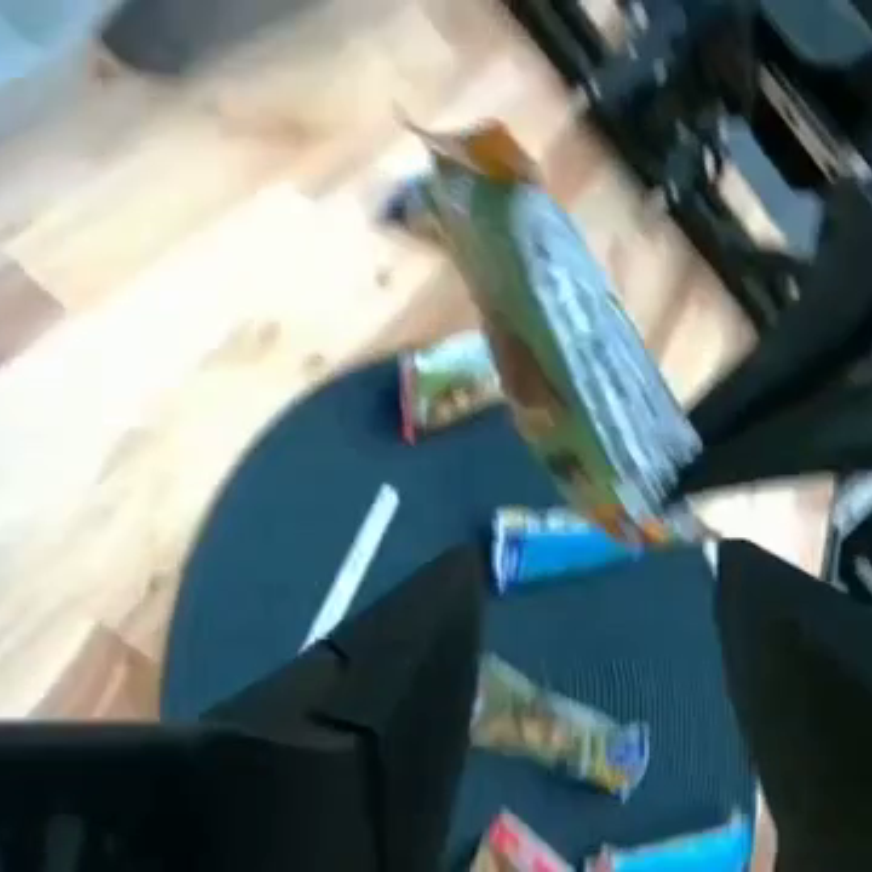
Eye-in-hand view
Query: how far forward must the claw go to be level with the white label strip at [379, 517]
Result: Roughly 25.0 cm.
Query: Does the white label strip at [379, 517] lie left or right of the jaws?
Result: Left.
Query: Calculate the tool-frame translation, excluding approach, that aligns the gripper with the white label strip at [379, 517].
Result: 8.6 cm left, 10.8 cm down.
